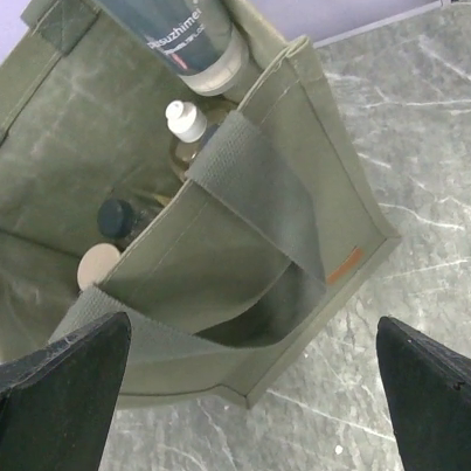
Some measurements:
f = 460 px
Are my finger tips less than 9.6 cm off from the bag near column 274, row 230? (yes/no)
no
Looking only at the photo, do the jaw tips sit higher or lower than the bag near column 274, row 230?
lower
